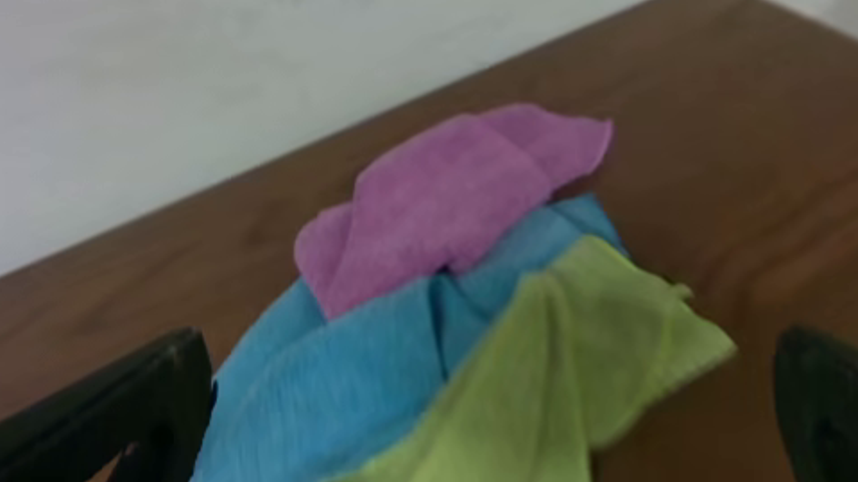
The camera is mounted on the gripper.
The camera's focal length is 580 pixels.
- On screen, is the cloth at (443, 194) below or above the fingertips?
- above
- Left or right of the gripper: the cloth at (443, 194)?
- left
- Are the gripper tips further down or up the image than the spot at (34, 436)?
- up
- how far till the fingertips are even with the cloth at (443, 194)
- 29.3 cm
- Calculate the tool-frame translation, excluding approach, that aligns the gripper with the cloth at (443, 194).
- 3.1 cm left; 12.3 cm down
